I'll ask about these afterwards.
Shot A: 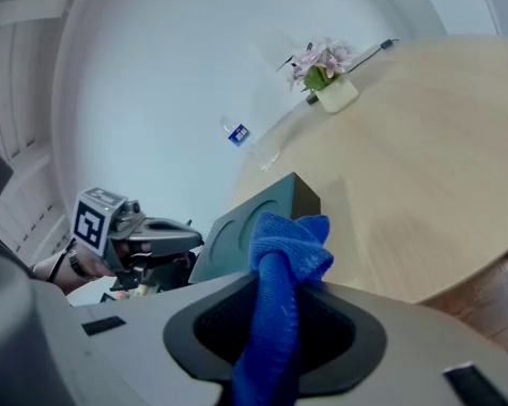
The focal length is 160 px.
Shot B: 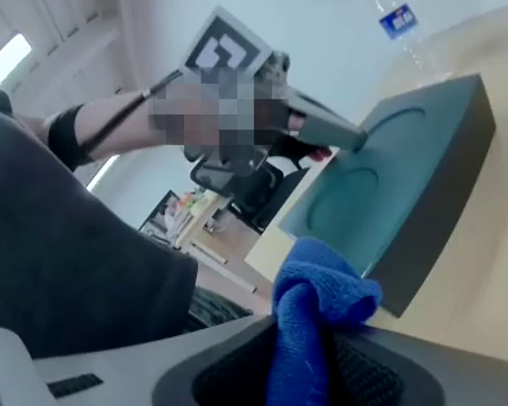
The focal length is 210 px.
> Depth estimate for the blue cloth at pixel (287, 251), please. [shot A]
0.094 m
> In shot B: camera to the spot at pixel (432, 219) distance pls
0.115 m
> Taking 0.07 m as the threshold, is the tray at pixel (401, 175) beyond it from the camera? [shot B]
yes
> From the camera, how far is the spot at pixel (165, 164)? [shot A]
1.292 m
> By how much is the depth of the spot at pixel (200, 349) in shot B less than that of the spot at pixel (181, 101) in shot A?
0.867 m
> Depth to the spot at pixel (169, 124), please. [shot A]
1.053 m
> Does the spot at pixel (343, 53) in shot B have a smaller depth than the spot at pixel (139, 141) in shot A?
yes
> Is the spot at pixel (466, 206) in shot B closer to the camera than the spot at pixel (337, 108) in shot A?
yes
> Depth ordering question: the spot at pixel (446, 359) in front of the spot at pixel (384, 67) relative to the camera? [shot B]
yes
